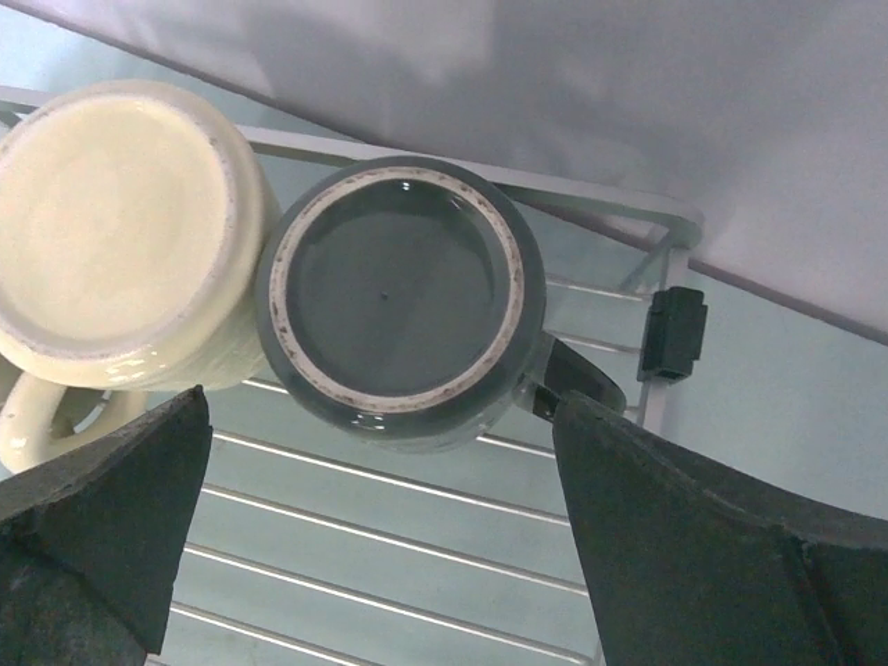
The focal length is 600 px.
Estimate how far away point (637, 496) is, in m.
0.100
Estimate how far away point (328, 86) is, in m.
0.298
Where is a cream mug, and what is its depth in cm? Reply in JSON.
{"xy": [107, 229], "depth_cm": 18.3}
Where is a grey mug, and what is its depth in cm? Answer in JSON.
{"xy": [397, 292], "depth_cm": 16.3}
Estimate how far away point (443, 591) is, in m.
0.270
